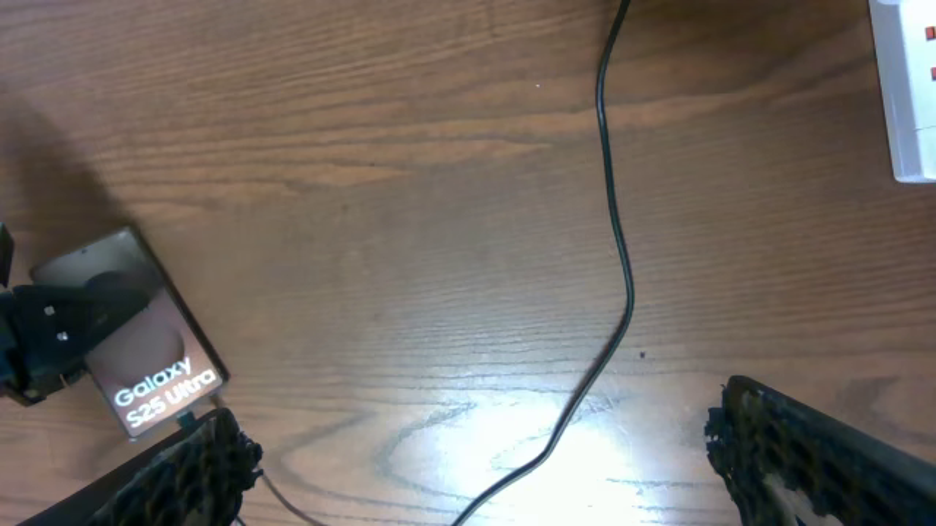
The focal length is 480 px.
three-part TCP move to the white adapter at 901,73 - right by 9.7in, up by 2.2in and forward by 8.5in
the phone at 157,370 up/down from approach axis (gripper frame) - down by 6.6in
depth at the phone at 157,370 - 15.0in
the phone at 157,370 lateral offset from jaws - left by 9.8in
